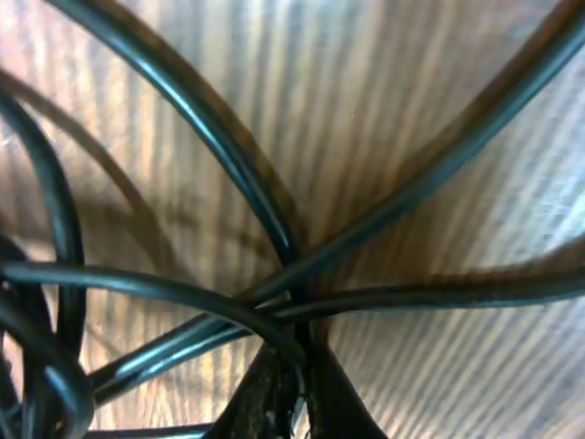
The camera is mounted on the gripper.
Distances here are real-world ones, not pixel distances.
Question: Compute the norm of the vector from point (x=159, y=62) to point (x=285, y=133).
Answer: 2.5 cm.

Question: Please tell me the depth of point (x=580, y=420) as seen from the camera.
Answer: 8.5 cm.

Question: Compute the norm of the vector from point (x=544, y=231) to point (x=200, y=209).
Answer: 6.7 cm.

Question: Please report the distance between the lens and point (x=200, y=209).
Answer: 8.6 cm.

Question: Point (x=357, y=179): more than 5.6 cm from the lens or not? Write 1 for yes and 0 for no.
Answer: 1

